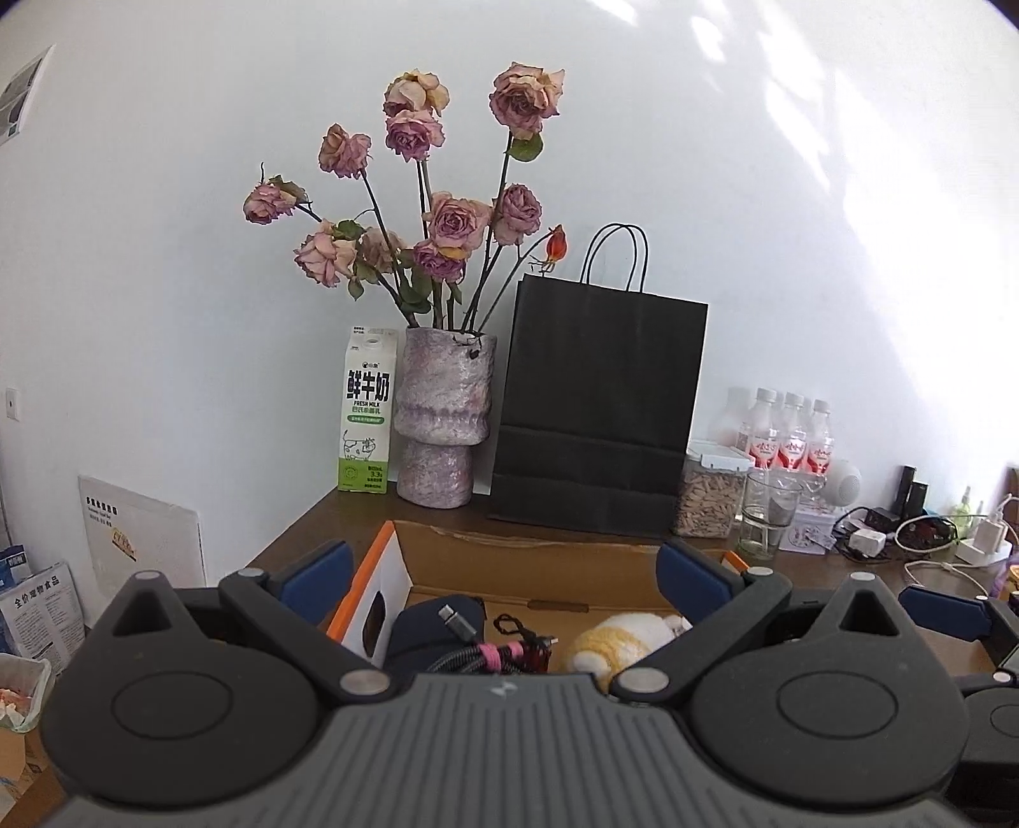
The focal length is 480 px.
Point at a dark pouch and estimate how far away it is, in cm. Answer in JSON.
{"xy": [427, 627], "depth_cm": 29.8}
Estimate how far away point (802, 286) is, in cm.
66.3
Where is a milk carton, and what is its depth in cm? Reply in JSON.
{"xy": [369, 411], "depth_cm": 63.6}
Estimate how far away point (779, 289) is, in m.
0.667
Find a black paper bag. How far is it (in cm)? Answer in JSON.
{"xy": [598, 407], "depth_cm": 61.0}
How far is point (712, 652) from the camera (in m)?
0.065
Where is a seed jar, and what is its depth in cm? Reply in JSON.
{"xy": [710, 490], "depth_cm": 62.1}
